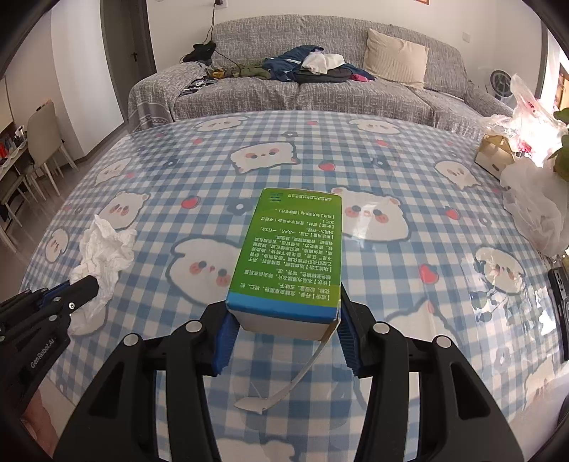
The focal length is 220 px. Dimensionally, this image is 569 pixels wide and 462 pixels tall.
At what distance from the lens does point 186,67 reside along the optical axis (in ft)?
3.068

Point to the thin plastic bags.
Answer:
(537, 217)

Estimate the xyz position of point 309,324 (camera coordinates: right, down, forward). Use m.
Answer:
(0.008, 0.038, 0.083)

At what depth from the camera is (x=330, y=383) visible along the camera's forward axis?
0.422ft

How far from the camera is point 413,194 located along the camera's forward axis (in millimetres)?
255

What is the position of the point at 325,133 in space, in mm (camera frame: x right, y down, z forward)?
(65, -178, 366)

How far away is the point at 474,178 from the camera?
0.952 feet

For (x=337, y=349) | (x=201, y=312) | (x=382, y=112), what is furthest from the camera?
(x=382, y=112)

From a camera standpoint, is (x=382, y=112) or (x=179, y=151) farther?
(x=382, y=112)

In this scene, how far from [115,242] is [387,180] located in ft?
1.041

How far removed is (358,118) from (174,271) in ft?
1.482

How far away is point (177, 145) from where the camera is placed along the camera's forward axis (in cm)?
36.5

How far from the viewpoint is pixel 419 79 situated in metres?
0.988

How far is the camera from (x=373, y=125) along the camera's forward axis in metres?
0.399

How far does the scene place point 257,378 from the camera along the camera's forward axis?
5.22 inches

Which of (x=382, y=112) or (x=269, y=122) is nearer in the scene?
(x=269, y=122)

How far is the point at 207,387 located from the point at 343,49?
1621 mm

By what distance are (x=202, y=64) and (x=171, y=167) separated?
1.326 meters
